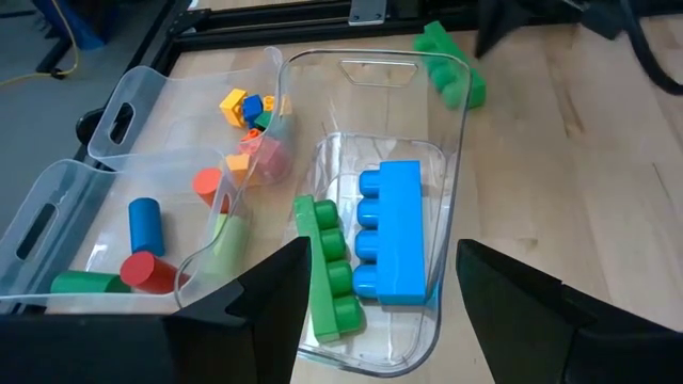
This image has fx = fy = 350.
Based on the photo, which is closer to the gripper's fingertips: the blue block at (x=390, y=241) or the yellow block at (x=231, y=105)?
the blue block
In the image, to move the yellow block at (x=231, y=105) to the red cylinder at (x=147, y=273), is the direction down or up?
down
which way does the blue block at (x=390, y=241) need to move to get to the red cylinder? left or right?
left
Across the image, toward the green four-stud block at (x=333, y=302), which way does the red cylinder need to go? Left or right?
right
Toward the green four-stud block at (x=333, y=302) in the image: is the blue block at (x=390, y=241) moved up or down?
down
